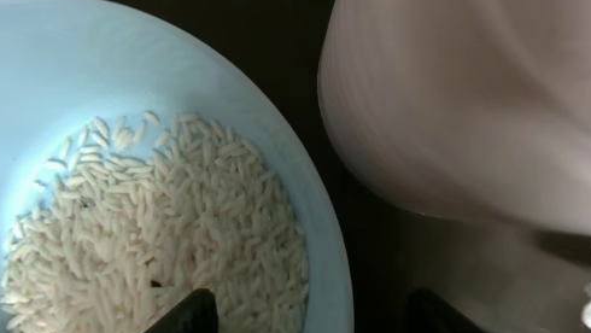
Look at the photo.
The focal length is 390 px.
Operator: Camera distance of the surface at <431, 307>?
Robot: 7.7 centimeters.
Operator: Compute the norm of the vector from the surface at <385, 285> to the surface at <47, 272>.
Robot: 9.7 centimeters.
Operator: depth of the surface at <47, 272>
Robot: 11.3 centimeters.
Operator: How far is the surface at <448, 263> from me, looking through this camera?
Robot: 11.3 centimeters.
